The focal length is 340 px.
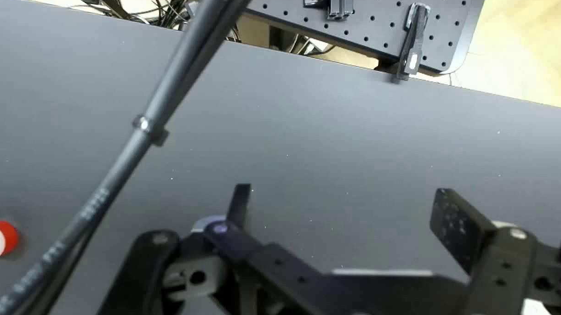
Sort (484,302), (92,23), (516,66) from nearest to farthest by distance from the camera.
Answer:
(484,302)
(92,23)
(516,66)

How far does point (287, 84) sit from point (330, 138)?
0.340 feet

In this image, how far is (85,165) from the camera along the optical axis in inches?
19.57

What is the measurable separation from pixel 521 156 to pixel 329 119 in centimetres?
30.6

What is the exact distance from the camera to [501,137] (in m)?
0.520

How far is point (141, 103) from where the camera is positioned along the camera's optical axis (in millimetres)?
492

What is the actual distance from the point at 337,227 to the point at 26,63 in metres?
0.512

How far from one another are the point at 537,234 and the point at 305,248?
372mm

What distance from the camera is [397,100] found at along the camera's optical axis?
0.507 metres

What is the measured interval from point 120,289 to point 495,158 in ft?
1.887

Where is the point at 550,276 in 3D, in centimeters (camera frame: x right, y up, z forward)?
(8.9, -3.9, 11.1)

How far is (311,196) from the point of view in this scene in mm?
514

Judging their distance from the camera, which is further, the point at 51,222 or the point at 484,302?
the point at 51,222

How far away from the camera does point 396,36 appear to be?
0.522 metres

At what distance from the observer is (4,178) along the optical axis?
0.494 metres

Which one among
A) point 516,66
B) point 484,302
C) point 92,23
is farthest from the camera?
point 516,66

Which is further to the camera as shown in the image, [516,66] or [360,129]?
[516,66]

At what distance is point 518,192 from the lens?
1.734ft

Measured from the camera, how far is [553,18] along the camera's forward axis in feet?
3.691

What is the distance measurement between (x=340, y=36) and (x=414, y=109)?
15.8 cm

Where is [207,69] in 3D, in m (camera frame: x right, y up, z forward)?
(-0.106, 0.128, 0.490)

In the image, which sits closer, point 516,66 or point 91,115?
point 91,115

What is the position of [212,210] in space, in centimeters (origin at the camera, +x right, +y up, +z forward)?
(-10.3, -8.0, 50.9)
